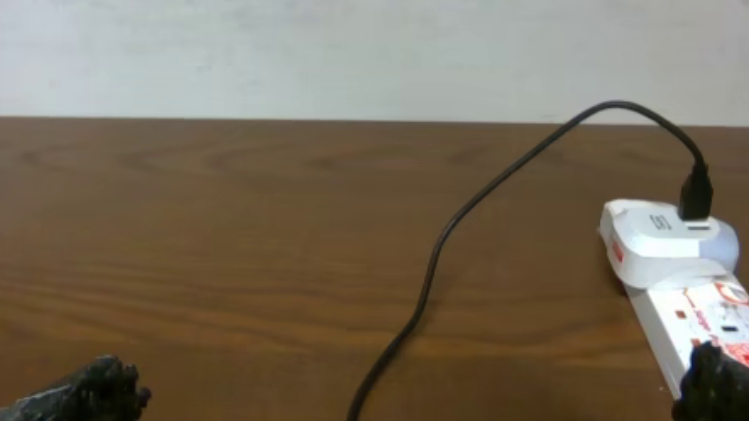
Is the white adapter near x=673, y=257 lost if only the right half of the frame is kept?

no

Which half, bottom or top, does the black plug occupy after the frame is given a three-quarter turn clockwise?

top

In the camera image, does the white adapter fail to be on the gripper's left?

yes

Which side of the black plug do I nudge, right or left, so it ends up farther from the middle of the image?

left

